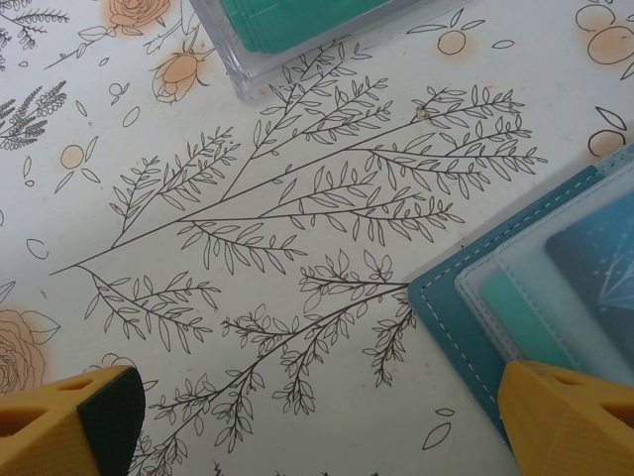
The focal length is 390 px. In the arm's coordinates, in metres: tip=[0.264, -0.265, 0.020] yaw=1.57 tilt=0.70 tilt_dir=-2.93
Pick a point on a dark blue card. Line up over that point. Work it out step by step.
Dark blue card: at (604, 258)
Spot straight below the gripper: (329, 377)
Offset right in the image ~ 0.068 m
Offset up in the image ~ 0.028 m
Image right, in the arm's axes = (cos(yaw), sin(yaw)) = (cos(1.57), sin(1.57)) = (0.001, 1.000)
Image up, in the arm's axes = (-sin(yaw), cos(yaw)) = (-1.000, 0.001)
Move = offset right * image right + offset up * image up = 0.068 * (0.001, 1.000) + 0.028 * (-1.000, 0.001) = (-0.028, 0.068) m
Target = tip + move = (0.264, -0.265) + (-0.028, 0.068) = (0.236, -0.197) m
Length of the move = sqrt((-0.028)**2 + 0.068**2) = 0.074 m
Lined up already (within 0.02 m)? 0.074 >= 0.02, so no
